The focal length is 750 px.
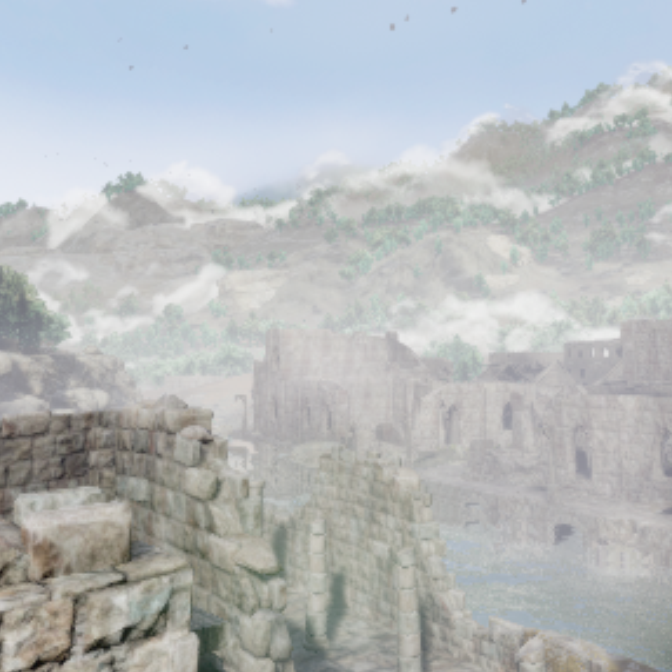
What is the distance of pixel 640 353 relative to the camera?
71864 mm

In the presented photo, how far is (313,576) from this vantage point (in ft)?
71.1

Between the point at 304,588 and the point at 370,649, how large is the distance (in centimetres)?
530

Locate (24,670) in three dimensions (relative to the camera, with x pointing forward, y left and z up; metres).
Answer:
(4.32, 1.68, -1.76)

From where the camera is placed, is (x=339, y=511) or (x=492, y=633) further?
(x=339, y=511)

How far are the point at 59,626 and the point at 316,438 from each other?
76541 millimetres

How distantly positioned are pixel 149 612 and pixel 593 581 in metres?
39.1

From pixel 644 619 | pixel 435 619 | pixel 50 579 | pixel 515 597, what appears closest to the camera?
pixel 50 579

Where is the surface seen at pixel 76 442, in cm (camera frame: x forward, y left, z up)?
(1460, 491, -192)

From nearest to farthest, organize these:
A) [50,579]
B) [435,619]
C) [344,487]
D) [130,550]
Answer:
1. [50,579]
2. [130,550]
3. [435,619]
4. [344,487]

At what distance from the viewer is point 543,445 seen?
55997 mm

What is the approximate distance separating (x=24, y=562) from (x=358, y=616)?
68.8ft

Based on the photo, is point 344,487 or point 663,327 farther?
point 663,327

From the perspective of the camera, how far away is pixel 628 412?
163 feet

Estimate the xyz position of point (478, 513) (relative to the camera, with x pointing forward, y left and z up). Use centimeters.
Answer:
(5412, -984, -1187)

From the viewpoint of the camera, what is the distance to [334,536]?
1000 inches

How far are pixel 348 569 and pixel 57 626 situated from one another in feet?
69.6

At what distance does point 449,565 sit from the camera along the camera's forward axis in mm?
43354

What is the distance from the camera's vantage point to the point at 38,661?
437cm

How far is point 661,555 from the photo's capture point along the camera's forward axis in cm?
4168

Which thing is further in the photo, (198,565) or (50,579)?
(198,565)

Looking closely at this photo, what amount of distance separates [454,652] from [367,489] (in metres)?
5.09

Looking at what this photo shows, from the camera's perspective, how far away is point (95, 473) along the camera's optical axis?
1454cm
